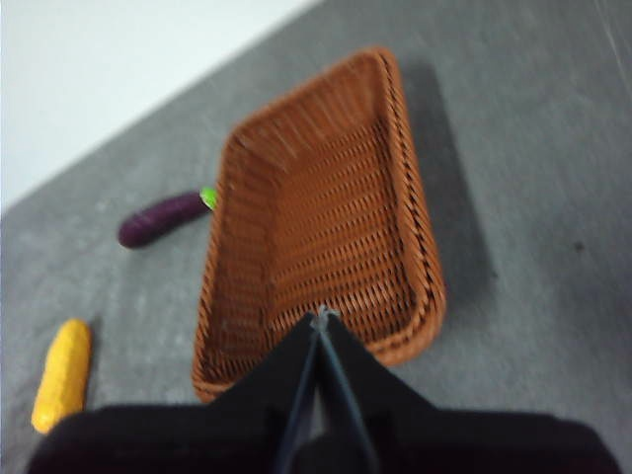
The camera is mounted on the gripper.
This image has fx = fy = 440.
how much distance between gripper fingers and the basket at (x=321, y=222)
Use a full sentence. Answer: The basket is located 26 cm from the end effector's fingertips.
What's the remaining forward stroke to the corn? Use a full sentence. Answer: The axial distance from the jaws to the corn is 25 cm.
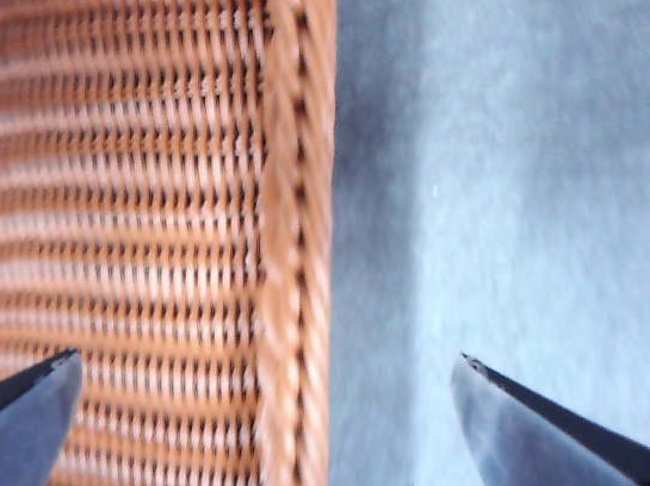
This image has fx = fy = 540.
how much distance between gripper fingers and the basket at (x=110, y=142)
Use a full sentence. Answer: The basket is located 12 cm from the end effector's fingertips.
